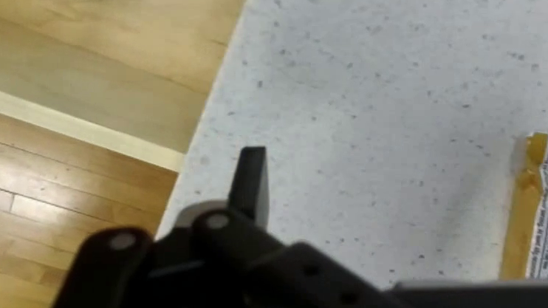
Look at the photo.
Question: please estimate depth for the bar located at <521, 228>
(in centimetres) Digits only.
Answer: 23.3

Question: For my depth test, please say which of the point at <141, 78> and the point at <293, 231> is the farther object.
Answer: point at <141, 78>

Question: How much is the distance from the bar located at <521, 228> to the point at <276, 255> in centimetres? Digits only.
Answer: 17.2

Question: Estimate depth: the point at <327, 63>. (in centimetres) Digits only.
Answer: 21.4

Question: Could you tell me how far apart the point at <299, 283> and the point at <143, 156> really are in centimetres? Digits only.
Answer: 23.0

